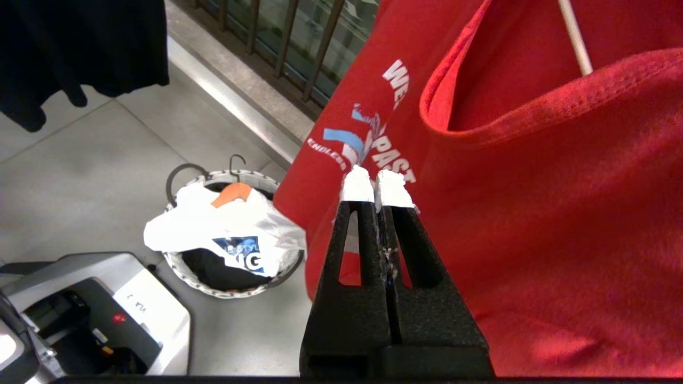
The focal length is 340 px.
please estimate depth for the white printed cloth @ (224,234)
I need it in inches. approximately 35.4 inches
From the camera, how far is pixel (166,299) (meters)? approximately 0.911 meters
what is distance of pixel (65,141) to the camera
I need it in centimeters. approximately 122.3 centimeters
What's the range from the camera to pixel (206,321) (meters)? approximately 1.034 meters
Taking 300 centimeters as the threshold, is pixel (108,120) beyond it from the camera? no
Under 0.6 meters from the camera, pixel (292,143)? no
